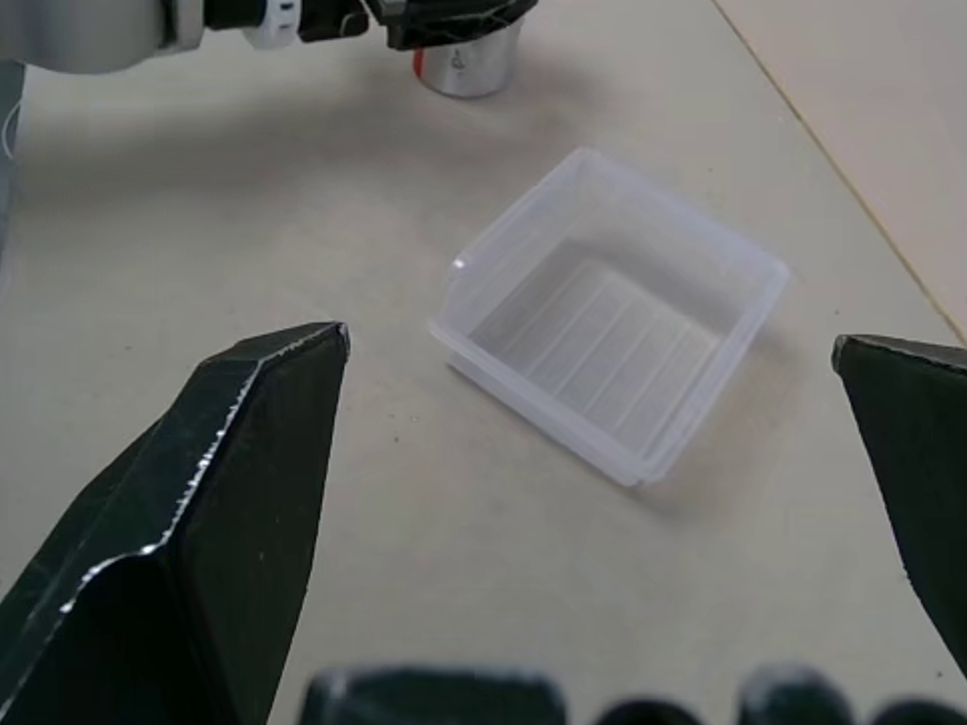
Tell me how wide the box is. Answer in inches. I'd say 4.0 in.
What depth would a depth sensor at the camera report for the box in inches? That's 12.7 in.
